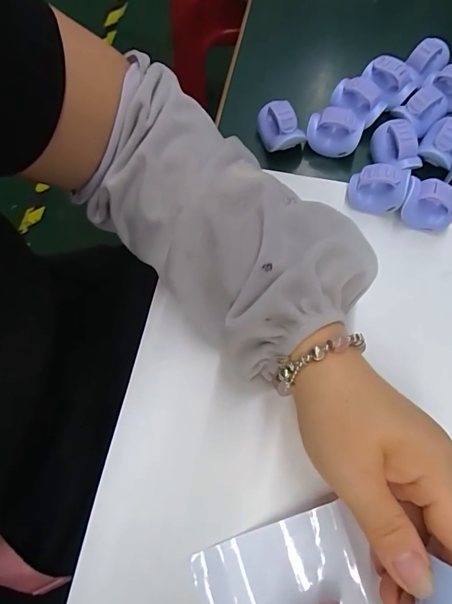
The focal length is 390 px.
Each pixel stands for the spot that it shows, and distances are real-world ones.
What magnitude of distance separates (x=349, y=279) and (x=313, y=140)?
149 millimetres

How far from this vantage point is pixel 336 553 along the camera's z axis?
0.707ft

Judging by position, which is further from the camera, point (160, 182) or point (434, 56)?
point (434, 56)

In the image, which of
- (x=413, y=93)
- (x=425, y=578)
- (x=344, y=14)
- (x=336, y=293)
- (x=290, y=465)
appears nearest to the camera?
(x=425, y=578)

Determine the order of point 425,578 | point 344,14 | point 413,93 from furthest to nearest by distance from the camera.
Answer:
point 344,14
point 413,93
point 425,578

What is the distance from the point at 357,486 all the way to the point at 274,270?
4.40 inches

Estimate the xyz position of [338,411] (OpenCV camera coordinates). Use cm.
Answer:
(5.4, 5.3, 18.7)

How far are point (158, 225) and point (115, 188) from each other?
3.7cm

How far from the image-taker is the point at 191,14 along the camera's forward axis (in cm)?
80.9

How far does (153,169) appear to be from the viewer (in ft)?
0.786

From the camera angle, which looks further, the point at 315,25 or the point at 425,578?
the point at 315,25

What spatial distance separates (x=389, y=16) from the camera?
0.565 meters

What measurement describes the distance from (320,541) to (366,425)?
9.1cm

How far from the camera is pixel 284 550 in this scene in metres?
0.226

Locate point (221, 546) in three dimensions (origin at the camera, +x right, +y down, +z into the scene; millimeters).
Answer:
(-3, 146, 231)

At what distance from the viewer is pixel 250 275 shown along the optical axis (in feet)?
0.682

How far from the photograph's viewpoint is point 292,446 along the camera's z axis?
0.802ft

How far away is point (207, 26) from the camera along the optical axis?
32.02 inches

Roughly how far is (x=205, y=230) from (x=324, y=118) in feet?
0.475

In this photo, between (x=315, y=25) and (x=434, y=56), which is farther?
(x=315, y=25)

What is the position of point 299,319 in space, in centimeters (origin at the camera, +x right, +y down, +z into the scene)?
(3.9, 0.9, 20.7)

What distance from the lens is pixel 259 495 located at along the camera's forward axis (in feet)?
0.789

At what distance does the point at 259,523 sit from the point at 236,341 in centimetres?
11.5
